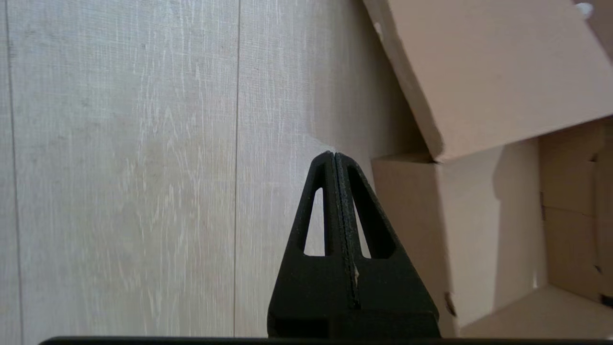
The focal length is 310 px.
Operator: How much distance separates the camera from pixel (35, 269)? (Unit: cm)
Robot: 30.5 cm
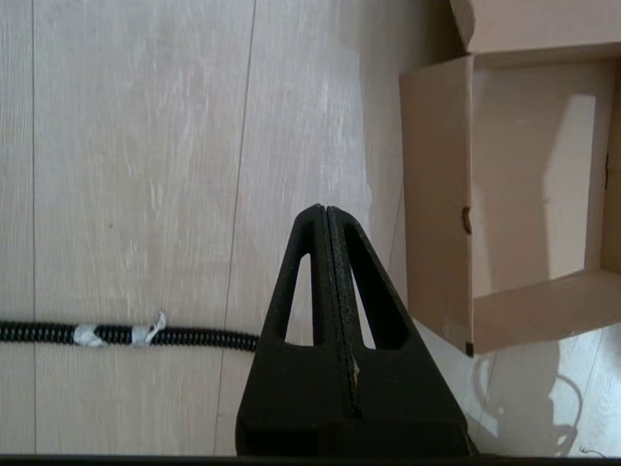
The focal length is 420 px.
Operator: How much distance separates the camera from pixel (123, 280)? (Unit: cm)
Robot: 45.4 cm
